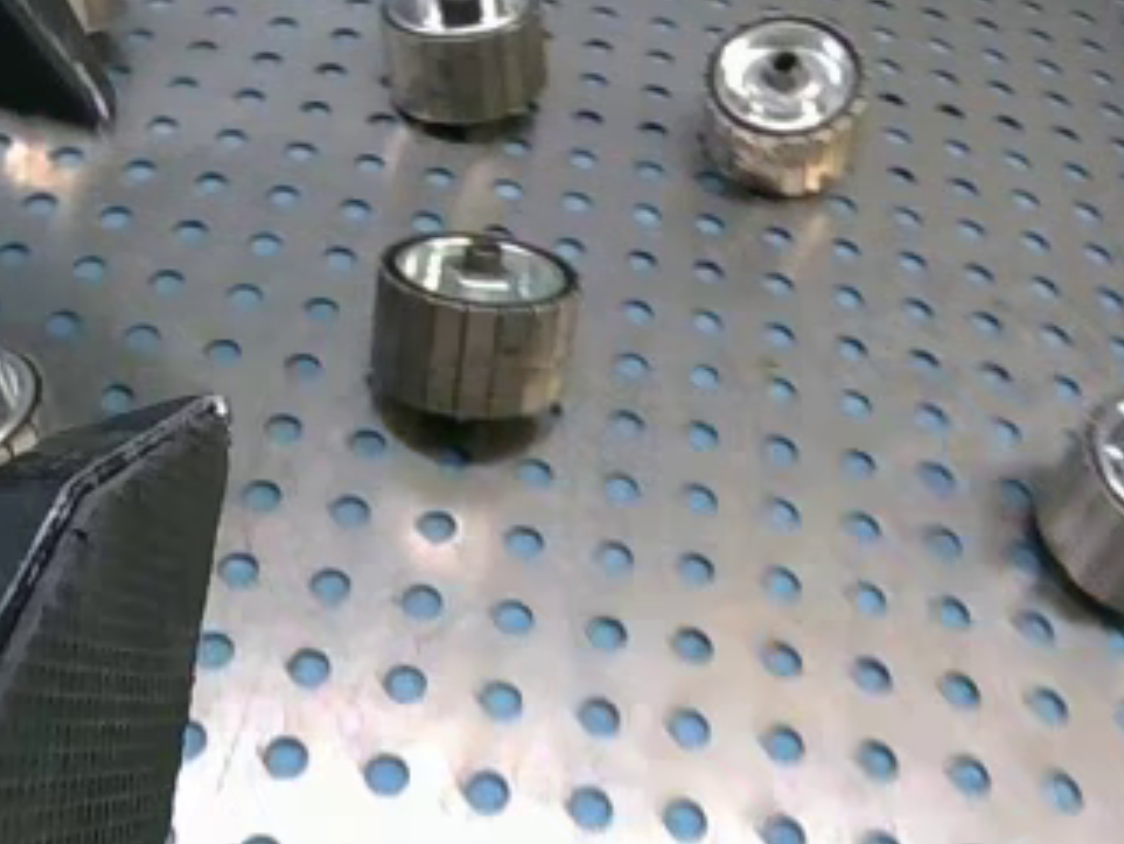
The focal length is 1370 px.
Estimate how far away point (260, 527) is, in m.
0.223
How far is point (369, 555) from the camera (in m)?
0.222
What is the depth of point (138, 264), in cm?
26.0
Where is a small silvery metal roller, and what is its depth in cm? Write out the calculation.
Location: (467, 64)
Opposite edges: (386, 45), (544, 45)
Size in the image = 544 − 386 = 158 px
True size ≈ 3.4 cm
Depth = focal length × true size / size in the image = 1370 × 3.4 / 158 = 29.5 cm
